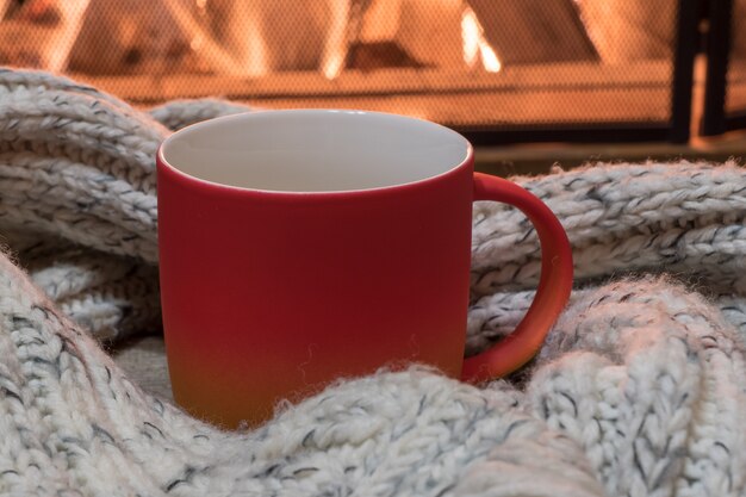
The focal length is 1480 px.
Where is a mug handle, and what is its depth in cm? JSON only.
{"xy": [545, 292], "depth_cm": 44.3}
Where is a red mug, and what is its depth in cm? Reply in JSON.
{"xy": [325, 256], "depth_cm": 38.6}
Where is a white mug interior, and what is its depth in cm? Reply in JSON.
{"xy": [315, 150], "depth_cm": 45.3}
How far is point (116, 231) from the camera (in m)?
0.492
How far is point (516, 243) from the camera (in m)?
0.469
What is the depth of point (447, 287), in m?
0.406
